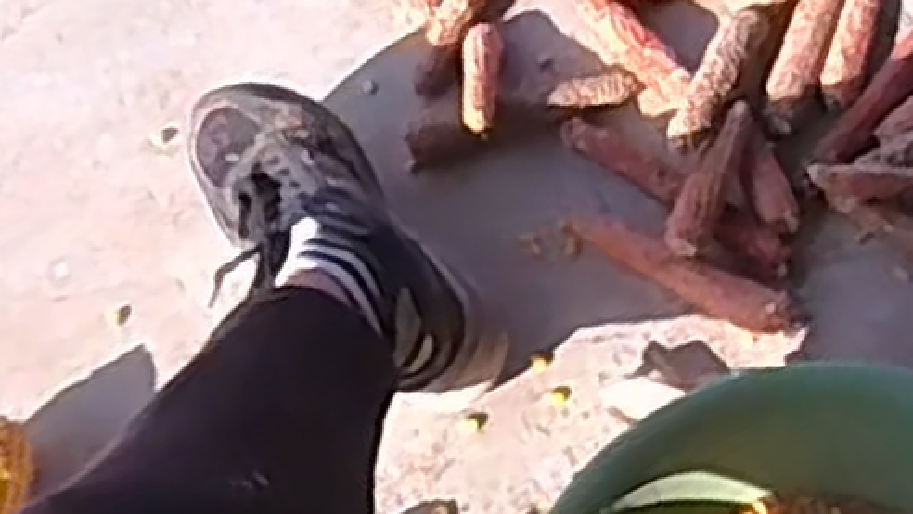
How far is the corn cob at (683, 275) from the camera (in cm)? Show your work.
Opposite edges: (568, 227), (796, 326)
Real size ≈ 16.6 cm
Size in pixels = √((796 − 568)² + (326 − 227)²) = 249 px
Focal length ≈ 1380 px
Depth = focal length × real size ÷ size in pixels = 1380 × 16.6 ÷ 249 = 92.0 cm
